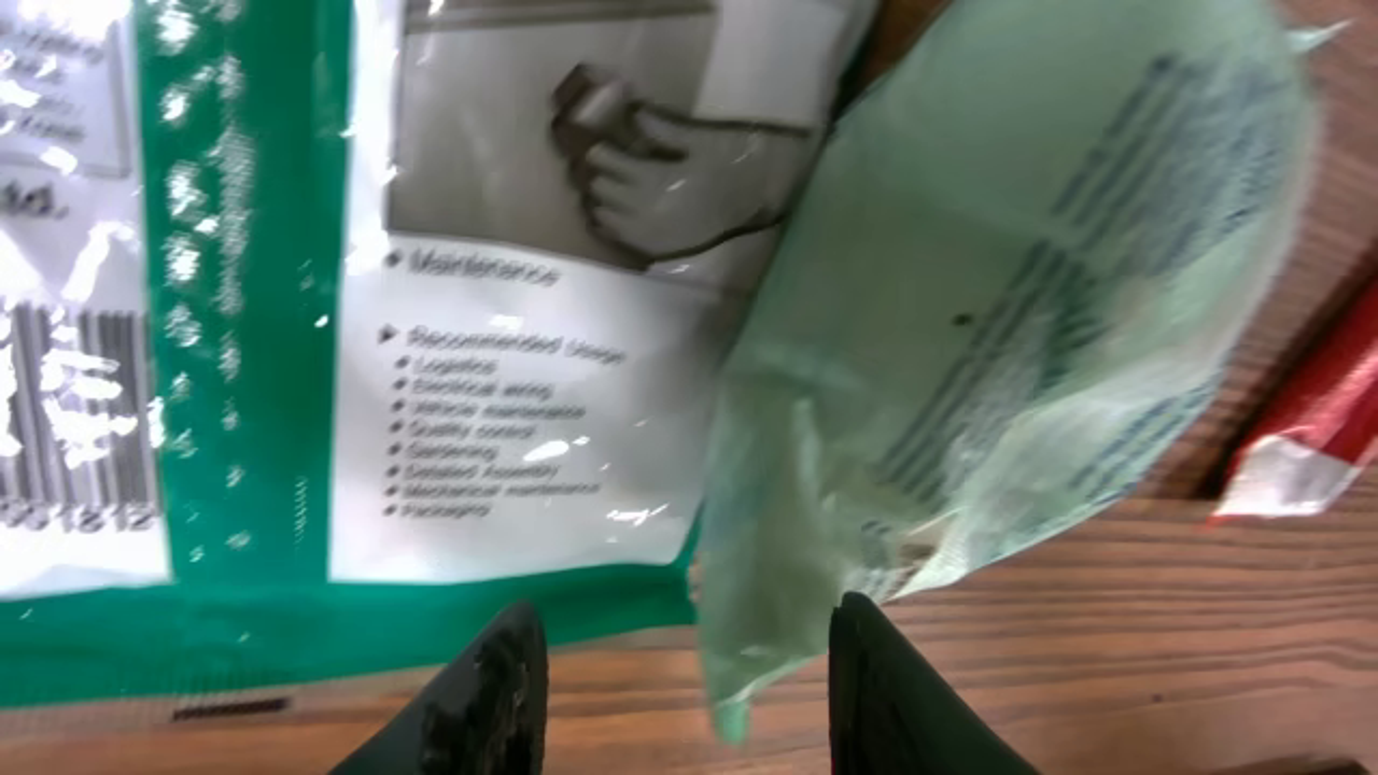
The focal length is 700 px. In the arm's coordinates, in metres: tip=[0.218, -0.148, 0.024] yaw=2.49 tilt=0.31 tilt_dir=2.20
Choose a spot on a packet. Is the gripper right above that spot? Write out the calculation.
Packet: at (1045, 222)
Going straight down, the gripper lands at: (638, 504)
Error right in the image ≈ 0.040 m
Error up in the image ≈ 0.055 m
Image right, in the arm's axes = (cos(yaw), sin(yaw)) = (cos(2.49), sin(2.49)) = (-0.795, 0.606)
Image up, in the arm's axes = (-sin(yaw), cos(yaw)) = (-0.606, -0.795)
Move = error right × image right + error up × image up = 0.040 × (-0.795, 0.606) + 0.055 × (-0.606, -0.795) = (-0.065, -0.019) m
Target = tip + move = (0.218, -0.148) + (-0.065, -0.019) = (0.153, -0.167) m
Length of the move = √((-0.065)² + (-0.019)²) = 0.068 m
Lined up (within 0.02 m)? 0.068 ≥ 0.02, so no
